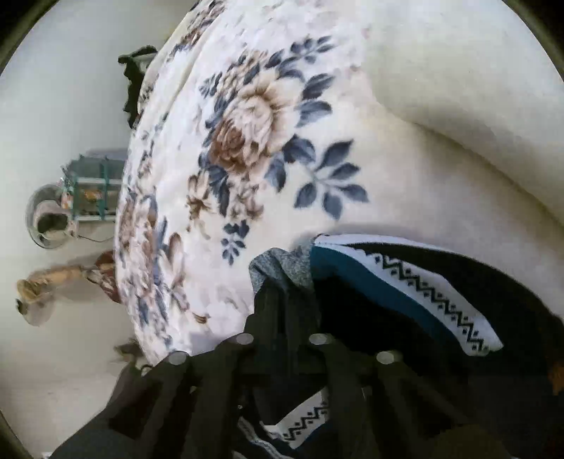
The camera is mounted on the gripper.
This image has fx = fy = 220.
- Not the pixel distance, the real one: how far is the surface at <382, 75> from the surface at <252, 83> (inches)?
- Roughly 5.4 inches
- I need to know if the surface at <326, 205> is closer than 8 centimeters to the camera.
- No
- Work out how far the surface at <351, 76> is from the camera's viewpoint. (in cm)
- Roughly 11.4 centimeters
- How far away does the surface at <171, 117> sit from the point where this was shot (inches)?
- Roughly 10.9 inches
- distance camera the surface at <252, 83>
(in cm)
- Roughly 17.8 centimeters
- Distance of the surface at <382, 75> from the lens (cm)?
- Roughly 9.4 centimeters
